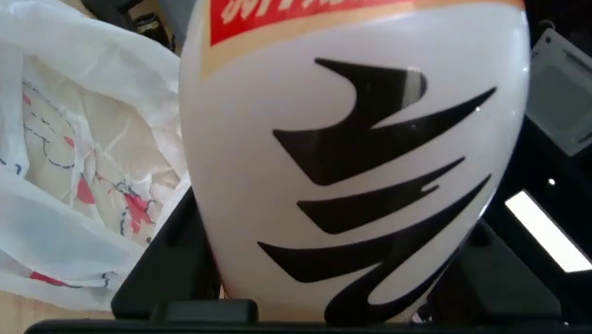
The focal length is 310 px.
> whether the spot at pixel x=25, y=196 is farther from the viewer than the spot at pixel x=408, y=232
yes
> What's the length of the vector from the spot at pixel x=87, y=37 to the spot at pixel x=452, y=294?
They're about 34.3 centimetres apart.
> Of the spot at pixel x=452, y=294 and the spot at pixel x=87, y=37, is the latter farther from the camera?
yes
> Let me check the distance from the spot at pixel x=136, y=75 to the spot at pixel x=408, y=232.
The distance is about 37.6 centimetres.
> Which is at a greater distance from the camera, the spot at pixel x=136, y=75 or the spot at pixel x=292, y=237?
The spot at pixel x=136, y=75 is farther.
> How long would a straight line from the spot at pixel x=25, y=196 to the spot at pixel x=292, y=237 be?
Around 17.9 centimetres.
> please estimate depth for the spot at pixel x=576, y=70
I'd say 218.4 centimetres.
